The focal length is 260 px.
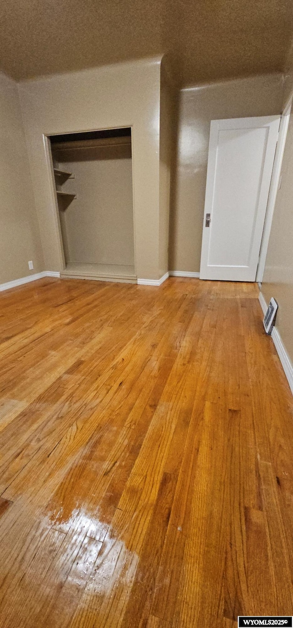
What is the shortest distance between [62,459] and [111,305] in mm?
1949

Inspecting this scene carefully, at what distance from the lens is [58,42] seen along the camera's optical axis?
8.50 feet

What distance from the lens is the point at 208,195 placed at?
11.7 ft

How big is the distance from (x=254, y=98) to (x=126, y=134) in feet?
5.62

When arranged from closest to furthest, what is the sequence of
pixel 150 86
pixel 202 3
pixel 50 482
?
pixel 50 482 → pixel 202 3 → pixel 150 86

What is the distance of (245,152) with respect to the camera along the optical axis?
10.8 ft

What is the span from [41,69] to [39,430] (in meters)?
3.96

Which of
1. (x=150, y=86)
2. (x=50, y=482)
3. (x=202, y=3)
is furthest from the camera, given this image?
(x=150, y=86)

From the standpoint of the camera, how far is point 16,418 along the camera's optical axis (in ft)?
4.26

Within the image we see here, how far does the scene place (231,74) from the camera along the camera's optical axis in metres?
3.10

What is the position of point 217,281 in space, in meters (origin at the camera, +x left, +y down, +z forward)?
(-1.05, -0.48, 3.85)

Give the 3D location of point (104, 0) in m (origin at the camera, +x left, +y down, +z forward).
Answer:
(0.34, -2.51, 2.07)

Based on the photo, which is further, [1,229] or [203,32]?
[1,229]

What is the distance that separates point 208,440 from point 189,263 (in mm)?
3219

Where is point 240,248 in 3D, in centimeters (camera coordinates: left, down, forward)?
(-132, -93, 365)

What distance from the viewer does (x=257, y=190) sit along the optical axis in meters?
3.38

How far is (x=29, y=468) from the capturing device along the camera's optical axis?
3.40 feet

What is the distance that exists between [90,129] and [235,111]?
6.11 ft

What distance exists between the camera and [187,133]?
3.54 meters

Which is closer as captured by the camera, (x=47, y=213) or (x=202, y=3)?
(x=202, y=3)

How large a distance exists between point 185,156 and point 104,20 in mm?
1678

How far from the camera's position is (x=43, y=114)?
3398 millimetres
